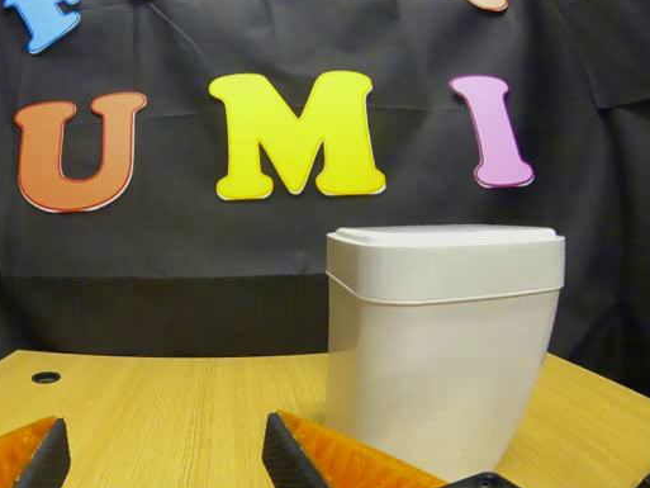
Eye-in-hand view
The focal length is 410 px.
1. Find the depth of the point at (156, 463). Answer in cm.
33.2 centimeters
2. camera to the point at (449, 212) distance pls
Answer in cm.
84.6 centimeters
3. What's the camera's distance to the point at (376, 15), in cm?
84.5 centimeters
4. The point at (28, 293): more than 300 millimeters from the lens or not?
yes
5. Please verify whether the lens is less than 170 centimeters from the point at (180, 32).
yes
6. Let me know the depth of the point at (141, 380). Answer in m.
0.566 meters
